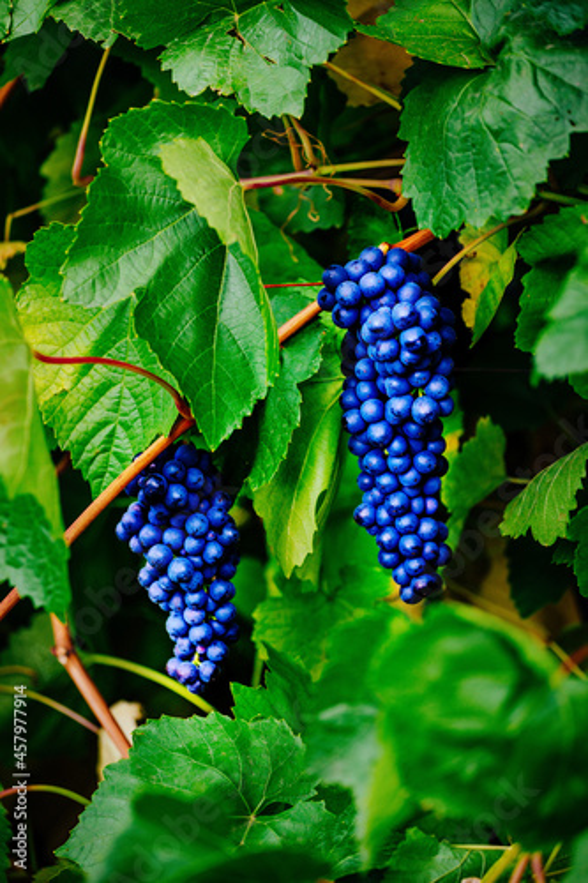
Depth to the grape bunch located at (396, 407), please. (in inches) 21.8 inches
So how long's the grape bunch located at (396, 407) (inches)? 6.7 inches
